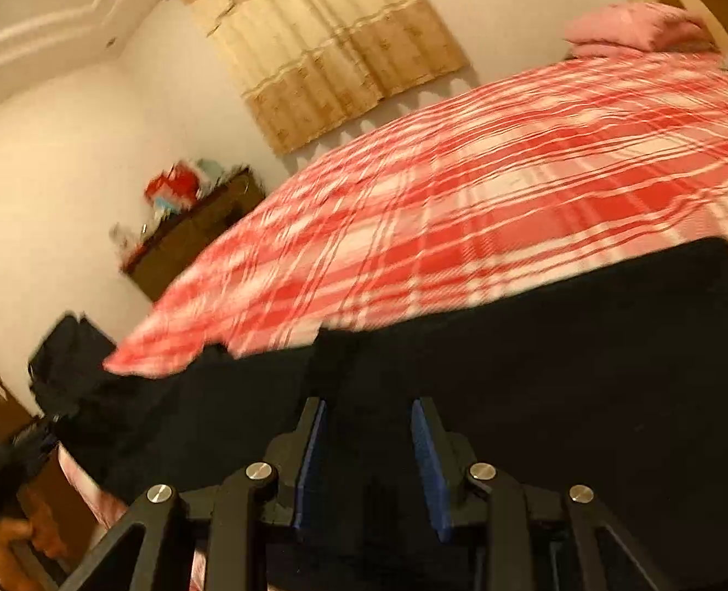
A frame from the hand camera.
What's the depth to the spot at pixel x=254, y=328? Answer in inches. 12.1 in
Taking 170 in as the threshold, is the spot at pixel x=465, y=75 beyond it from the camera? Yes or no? no
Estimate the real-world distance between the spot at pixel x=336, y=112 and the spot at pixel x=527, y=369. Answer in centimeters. 232.7 cm
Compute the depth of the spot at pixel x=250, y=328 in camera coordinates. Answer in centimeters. 31.4 cm
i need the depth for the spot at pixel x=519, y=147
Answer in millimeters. 335 mm
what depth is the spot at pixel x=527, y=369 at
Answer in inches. 4.9 in
